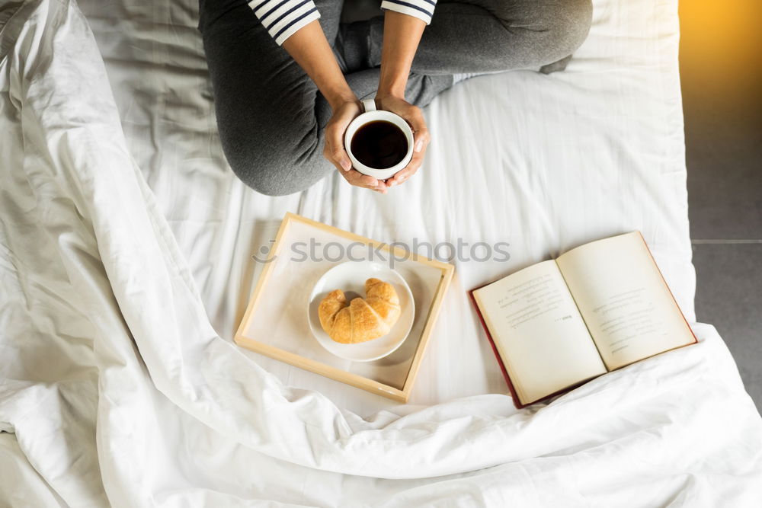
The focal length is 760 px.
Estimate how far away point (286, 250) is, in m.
1.232
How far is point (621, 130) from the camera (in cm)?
130.7
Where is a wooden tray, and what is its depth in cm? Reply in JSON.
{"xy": [296, 285], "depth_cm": 122.2}
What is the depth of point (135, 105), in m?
1.285
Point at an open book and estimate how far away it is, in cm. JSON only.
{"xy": [580, 317], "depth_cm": 119.0}
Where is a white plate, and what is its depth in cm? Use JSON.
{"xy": [356, 286], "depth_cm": 120.6}
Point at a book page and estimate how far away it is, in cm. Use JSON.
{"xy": [539, 332], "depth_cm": 117.6}
